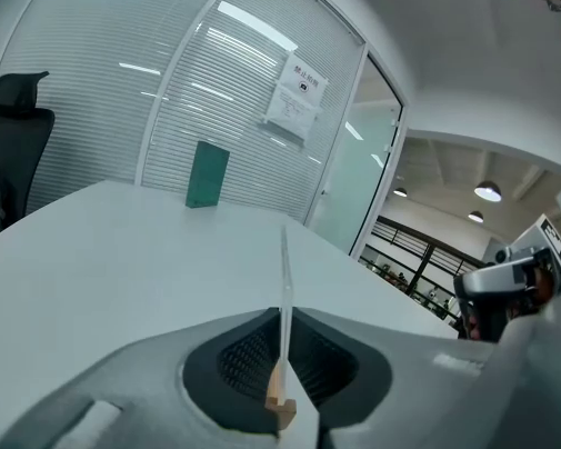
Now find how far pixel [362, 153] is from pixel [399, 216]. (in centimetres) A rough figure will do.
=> I get 515 centimetres.
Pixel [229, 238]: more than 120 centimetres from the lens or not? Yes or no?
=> no
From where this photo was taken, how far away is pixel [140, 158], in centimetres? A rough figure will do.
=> 63 centimetres.
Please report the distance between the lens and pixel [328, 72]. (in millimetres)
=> I'd say 920 millimetres.
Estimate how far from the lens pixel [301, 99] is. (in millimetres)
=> I'd say 905 millimetres.
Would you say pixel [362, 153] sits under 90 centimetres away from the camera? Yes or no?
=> no
